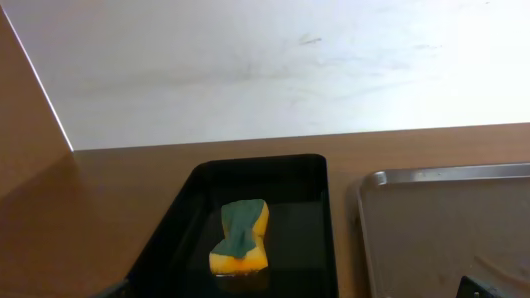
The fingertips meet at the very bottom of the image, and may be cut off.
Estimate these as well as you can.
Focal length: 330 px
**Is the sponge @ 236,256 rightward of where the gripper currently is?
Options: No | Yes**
No

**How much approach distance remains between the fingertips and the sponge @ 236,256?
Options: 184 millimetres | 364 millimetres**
184 millimetres

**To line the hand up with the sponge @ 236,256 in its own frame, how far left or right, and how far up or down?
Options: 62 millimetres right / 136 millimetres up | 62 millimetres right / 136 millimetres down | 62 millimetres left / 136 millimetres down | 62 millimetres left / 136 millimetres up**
62 millimetres left / 136 millimetres down

